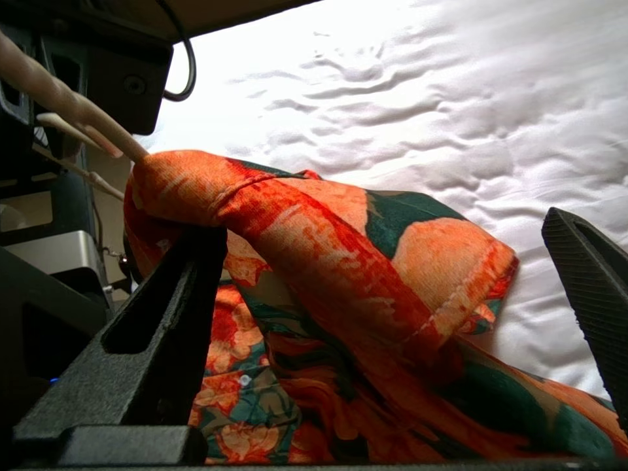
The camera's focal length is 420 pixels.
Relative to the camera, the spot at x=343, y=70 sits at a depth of 65.0 centimetres.
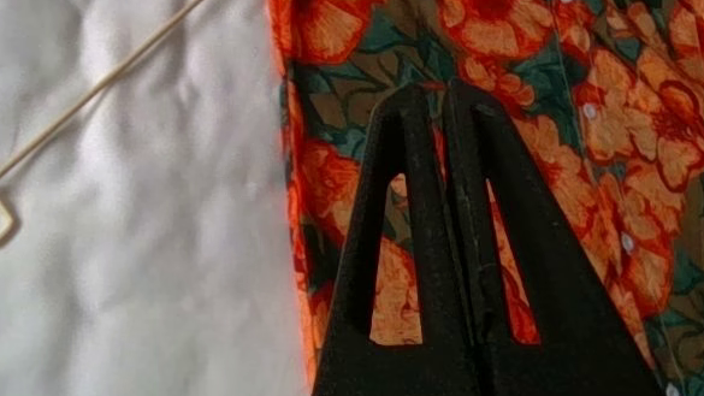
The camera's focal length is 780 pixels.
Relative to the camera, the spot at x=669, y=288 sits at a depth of 55.0 centimetres.
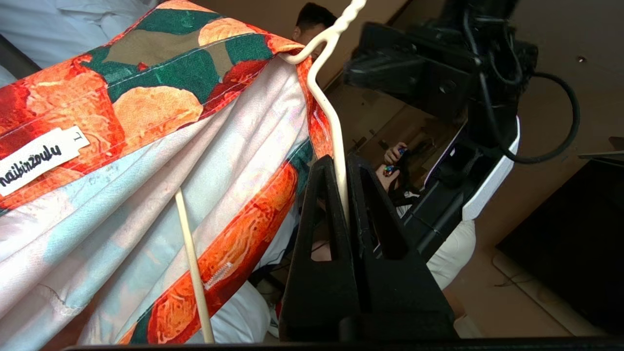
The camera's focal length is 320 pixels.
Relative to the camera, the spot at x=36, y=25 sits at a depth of 127.6 centimetres.
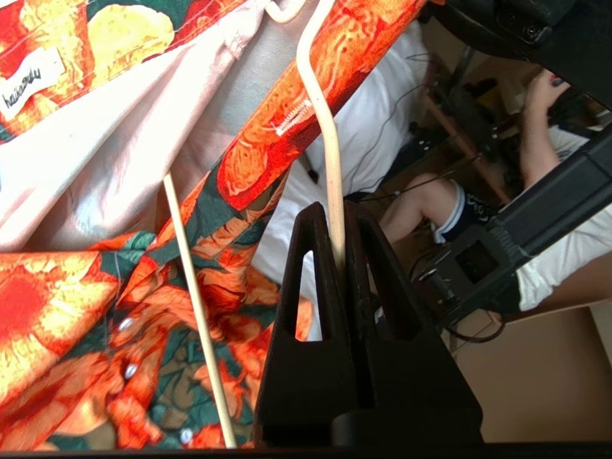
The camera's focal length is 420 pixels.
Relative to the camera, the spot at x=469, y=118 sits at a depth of 120.1 centimetres.
